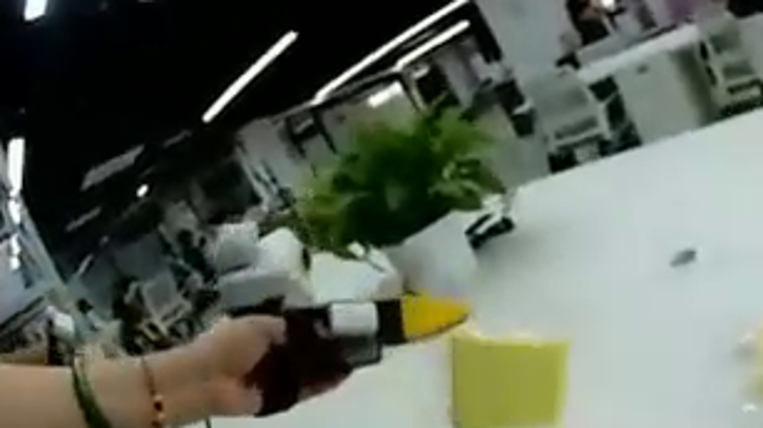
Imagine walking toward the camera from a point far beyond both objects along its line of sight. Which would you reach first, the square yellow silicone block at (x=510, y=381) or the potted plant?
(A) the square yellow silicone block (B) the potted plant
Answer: (B) the potted plant
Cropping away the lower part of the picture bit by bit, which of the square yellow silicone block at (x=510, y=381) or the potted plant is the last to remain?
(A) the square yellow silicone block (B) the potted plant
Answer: (B) the potted plant
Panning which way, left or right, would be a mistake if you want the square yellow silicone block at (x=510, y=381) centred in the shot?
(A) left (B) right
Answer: (A) left
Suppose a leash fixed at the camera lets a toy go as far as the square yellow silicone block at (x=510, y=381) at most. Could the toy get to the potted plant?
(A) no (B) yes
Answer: (A) no
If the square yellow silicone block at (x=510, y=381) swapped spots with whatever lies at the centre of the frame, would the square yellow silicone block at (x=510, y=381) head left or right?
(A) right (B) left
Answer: (B) left
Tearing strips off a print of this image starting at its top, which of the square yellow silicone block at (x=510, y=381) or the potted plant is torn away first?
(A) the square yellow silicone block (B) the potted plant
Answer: (B) the potted plant
